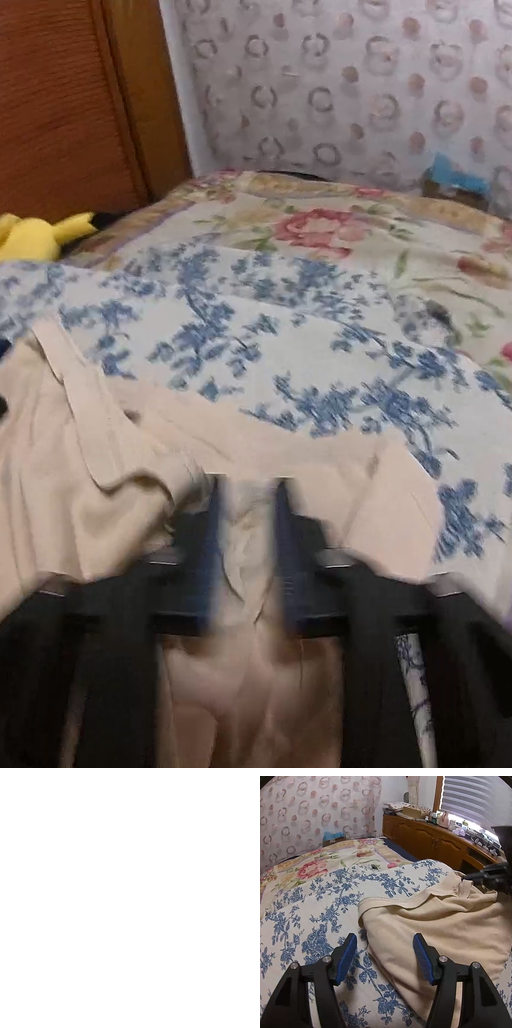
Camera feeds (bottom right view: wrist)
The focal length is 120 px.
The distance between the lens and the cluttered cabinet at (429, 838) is 120 cm.
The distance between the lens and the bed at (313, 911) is 17 cm.
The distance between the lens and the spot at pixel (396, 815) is 149 cm.
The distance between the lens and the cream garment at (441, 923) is 13 cm.
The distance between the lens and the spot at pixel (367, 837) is 176 cm.
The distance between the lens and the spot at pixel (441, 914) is 13 cm.
